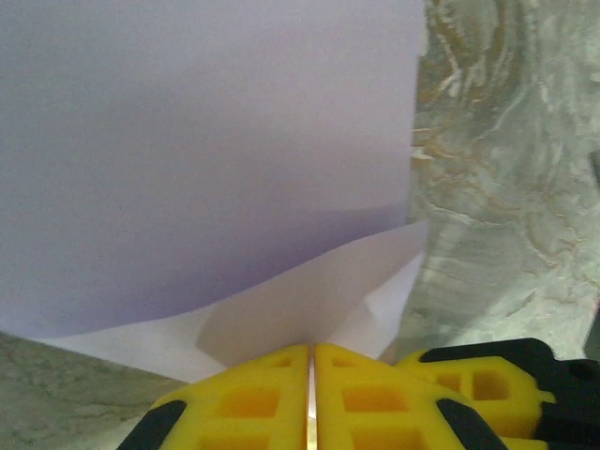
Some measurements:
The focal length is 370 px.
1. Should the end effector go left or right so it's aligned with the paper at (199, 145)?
left
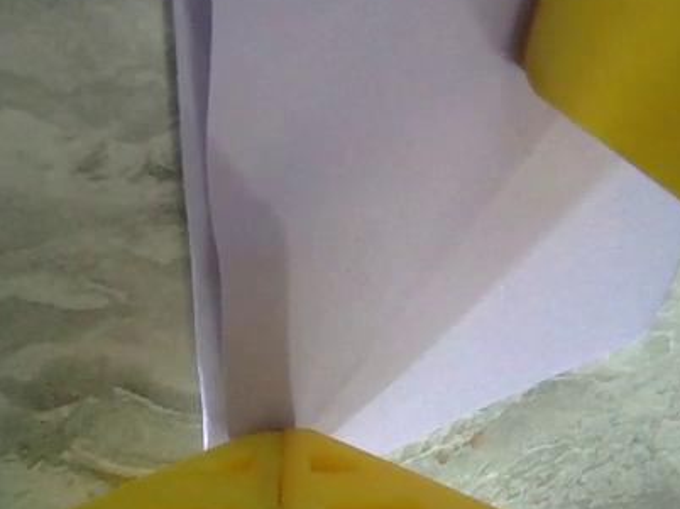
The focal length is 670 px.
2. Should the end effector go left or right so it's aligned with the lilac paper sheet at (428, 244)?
right
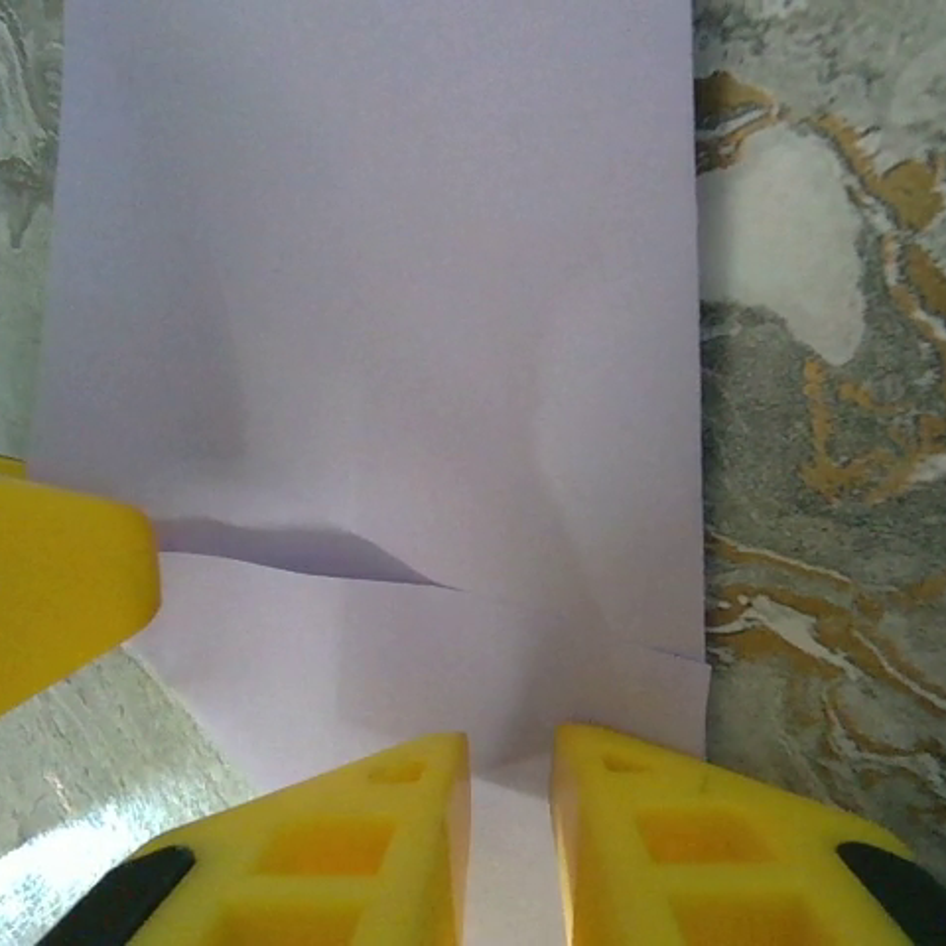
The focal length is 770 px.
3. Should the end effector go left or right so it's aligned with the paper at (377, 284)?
left
